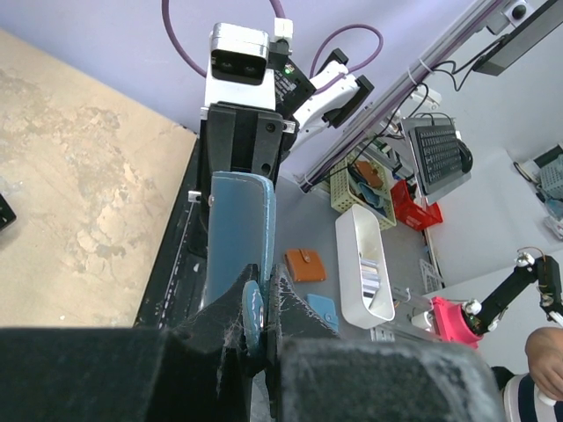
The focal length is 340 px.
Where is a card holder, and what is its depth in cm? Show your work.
Pixel: (303, 263)
Endpoints: (304, 250), (306, 282)
Apparent span = √((306 - 304)² + (282 - 250)²) = 32 px
Real span ≈ 8.0 cm
Distance = focal length × real span / apparent span = 340 × 8.0 / 32 = 85.0 cm
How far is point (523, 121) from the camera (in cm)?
253.9
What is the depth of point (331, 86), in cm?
52.6
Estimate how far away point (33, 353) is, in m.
0.03
